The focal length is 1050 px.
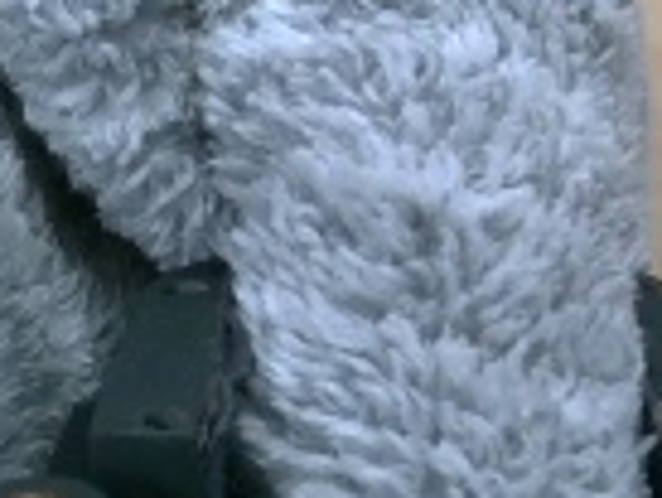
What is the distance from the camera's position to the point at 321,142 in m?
0.087

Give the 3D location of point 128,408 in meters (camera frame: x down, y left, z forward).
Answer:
(0.012, 0.015, 0.077)

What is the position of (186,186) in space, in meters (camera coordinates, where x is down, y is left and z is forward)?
(-0.006, 0.013, 0.097)

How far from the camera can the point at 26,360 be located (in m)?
0.107

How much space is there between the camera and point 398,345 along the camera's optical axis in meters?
0.081

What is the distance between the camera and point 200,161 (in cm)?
9.6

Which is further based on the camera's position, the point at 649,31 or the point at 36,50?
the point at 649,31

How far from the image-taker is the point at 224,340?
3.42 inches

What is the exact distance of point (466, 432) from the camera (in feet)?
0.256

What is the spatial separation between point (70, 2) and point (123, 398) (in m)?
0.038

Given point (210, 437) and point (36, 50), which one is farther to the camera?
point (36, 50)

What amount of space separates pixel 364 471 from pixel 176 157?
0.035 metres

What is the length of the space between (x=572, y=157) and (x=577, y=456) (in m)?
0.025

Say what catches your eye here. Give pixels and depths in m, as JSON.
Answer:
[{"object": "cloth", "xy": [311, 94], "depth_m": 0.089}]

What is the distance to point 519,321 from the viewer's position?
0.267ft

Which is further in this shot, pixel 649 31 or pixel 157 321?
pixel 649 31

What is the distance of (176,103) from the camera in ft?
0.315
